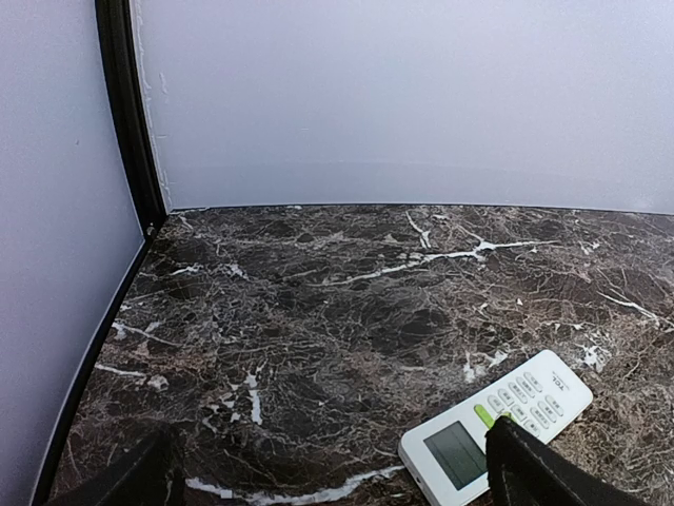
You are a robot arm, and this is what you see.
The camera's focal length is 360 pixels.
Distance between the remote control @ (534, 388) and the spot at (100, 123) please
Roughly is fine.
The remote control @ (534, 388) and the spot at (100, 123) are 47 centimeters apart.
Which object, the spot at (212, 56) or the remote control @ (534, 388), has more distance to the camera?
Comparing how far the spot at (212, 56) and the remote control @ (534, 388) are from the camera, the farther is the spot at (212, 56).
Give the depth of the spot at (233, 44) relative to the camera. Roughly is fine.
The spot at (233, 44) appears at a camera distance of 34 centimeters.
